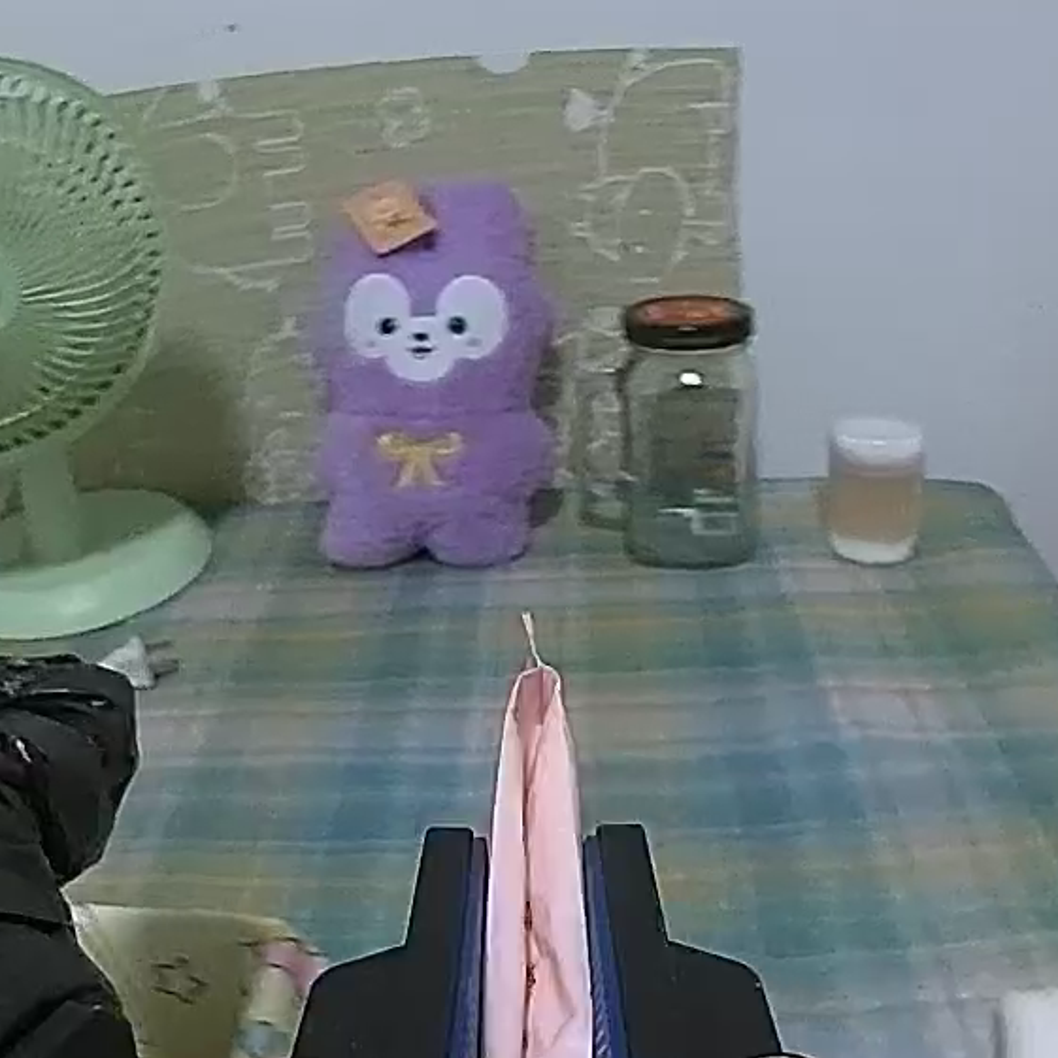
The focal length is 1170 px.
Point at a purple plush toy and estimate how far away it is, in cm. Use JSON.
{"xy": [434, 406], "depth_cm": 64.2}
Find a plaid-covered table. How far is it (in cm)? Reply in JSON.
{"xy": [802, 745], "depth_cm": 49.8}
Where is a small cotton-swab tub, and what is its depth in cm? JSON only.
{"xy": [872, 491], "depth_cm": 63.2}
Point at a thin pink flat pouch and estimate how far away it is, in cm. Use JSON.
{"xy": [538, 877], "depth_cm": 11.2}
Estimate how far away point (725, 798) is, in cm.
46.9
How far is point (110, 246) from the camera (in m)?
0.538
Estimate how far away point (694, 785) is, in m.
0.479
